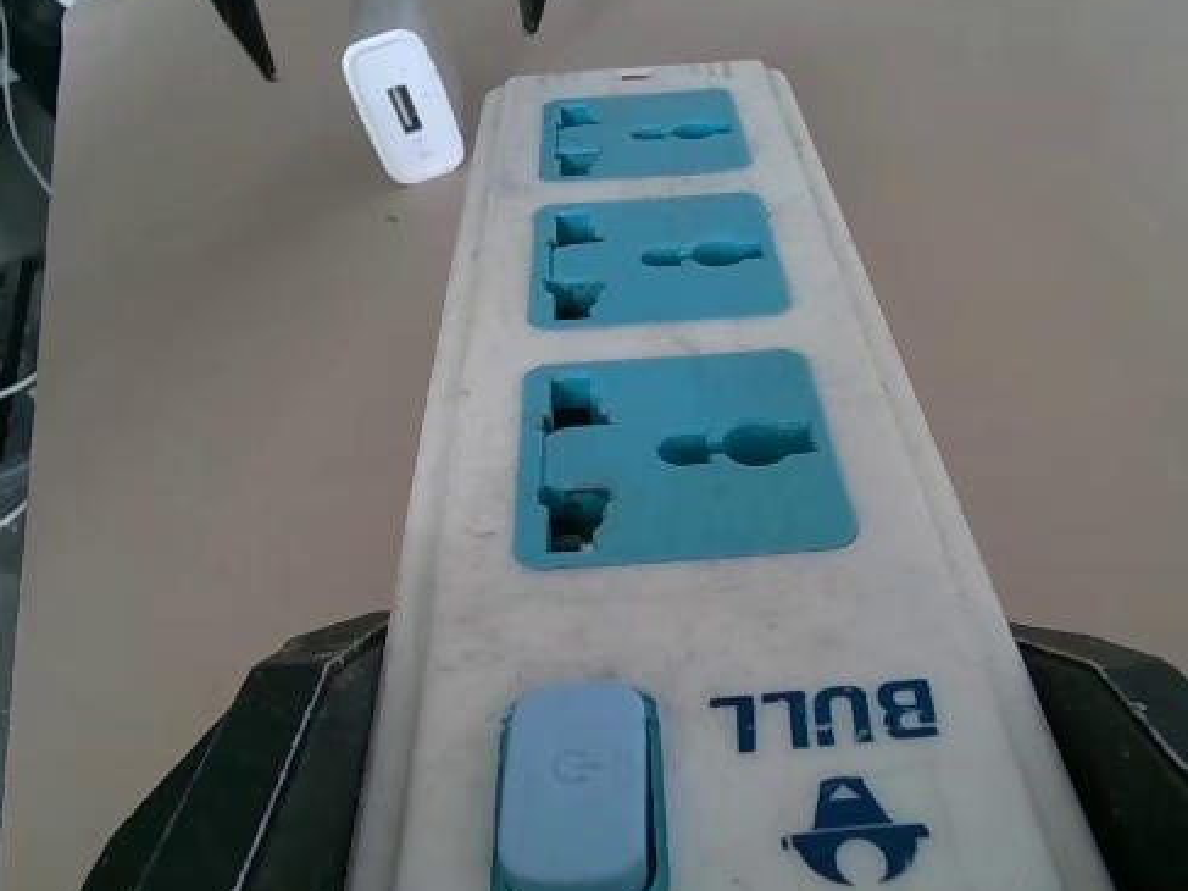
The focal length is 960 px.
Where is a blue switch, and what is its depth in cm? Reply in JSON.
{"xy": [576, 799], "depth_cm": 6.8}
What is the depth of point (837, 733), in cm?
7.3
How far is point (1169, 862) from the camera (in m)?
0.06
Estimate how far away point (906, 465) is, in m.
0.10
